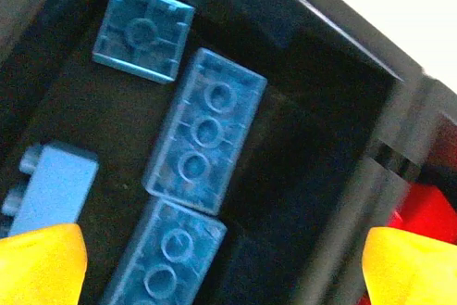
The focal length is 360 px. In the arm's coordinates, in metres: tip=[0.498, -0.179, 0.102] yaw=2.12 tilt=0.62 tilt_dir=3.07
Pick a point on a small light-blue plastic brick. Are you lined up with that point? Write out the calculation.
Small light-blue plastic brick: at (151, 291)
Going straight down, the gripper lands at: (170, 199)
Offset right in the picture ≈ -0.009 m
Offset up in the picture ≈ -0.037 m
Picture right, in the arm's axes = (cos(yaw), sin(yaw)) = (cos(2.12), sin(2.12)) = (-0.522, 0.853)
Picture up, in the arm's axes = (-sin(yaw), cos(yaw)) = (-0.853, -0.522)
Move = offset right × picture right + offset up × picture up = -0.009 × (-0.522, 0.853) + (-0.037) × (-0.853, -0.522) = (0.036, 0.012) m
New position = tip + move = (0.498, -0.179) + (0.036, 0.012) = (0.534, -0.167) m
Distance to move = √(0.036² + 0.012²) = 0.038 m
Lined up (within 0.02 m)? 0.038 ≥ 0.02, so no
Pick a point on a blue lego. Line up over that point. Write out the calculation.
Blue lego: at (213, 110)
Going straight down, the gripper lands at: (170, 199)
Offset right in the picture ≈ 0.020 m
Offset up in the picture ≈ 0.037 m
Picture right, in the arm's axes = (cos(yaw), sin(yaw)) = (cos(2.12), sin(2.12)) = (-0.522, 0.853)
Picture up, in the arm's axes = (-sin(yaw), cos(yaw)) = (-0.853, -0.522)
Move = offset right × picture right + offset up × picture up = 0.020 × (-0.522, 0.853) + 0.037 × (-0.853, -0.522) = (-0.042, -0.002) m
New position = tip + move = (0.498, -0.179) + (-0.042, -0.002) = (0.456, -0.181) m
Distance to move = √((-0.042)² + (-0.002)²) = 0.042 m
Lined up before moving (within 0.02 m)? 0.042 ≥ 0.02, so no
